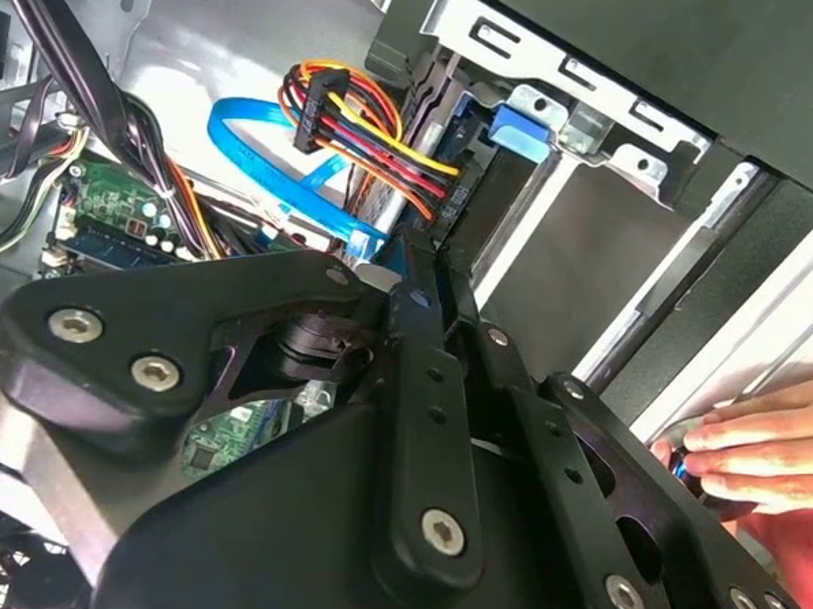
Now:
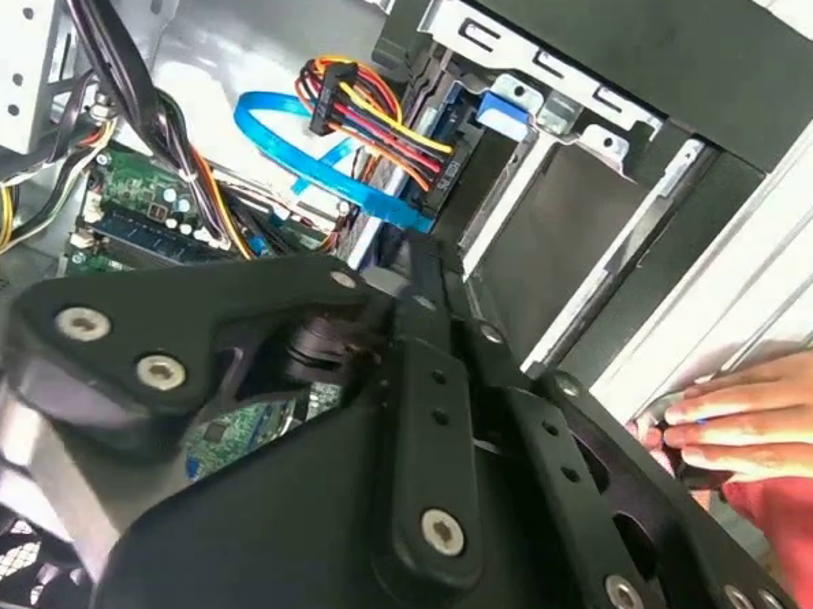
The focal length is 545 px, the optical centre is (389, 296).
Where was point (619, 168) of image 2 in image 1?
[655, 194]
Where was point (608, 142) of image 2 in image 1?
[643, 164]
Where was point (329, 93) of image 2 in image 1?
[316, 105]
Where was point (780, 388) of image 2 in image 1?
[809, 417]
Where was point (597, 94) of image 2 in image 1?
[635, 110]
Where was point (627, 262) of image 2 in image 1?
[664, 303]
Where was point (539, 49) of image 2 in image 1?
[566, 56]
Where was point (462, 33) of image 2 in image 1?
[474, 35]
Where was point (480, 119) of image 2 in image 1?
[493, 137]
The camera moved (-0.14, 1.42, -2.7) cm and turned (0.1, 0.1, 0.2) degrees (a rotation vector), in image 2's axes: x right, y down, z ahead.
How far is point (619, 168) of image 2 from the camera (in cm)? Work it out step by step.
Match in image 1: (655, 194)
Lens distortion: small
Without the rotation = (655, 194) rotated by (-0.1, -0.1, -0.2) degrees = (653, 194)
Parallax in x = 653 − 619 = 34 px
Pixels from centre = 653 − 389 = 264 px
Depth = (focal length × move right − pixels from centre × move ahead) / parallax = (545 × (-0.14) − 264 × (-2.7)) / 34 = (-76.3 − (-712.8)) / 34 = 636.5 / 34 = 18.7 cm
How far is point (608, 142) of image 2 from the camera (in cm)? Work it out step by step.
Match in image 1: (643, 164)
Lens distortion: small
Without the rotation = (643, 164) rotated by (-0.1, -0.1, -0.2) degrees = (641, 164)
Parallax in x = 641 − 608 = 33 px
Pixels from centre = 641 − 389 = 252 px
Depth = (focal length × move right − pixels from centre × move ahead) / parallax = (545 × (-0.14) − 252 × (-2.7)) / 33 = (-76.3 − (-680.4)) / 33 = 604.1 / 33 = 18.3 cm
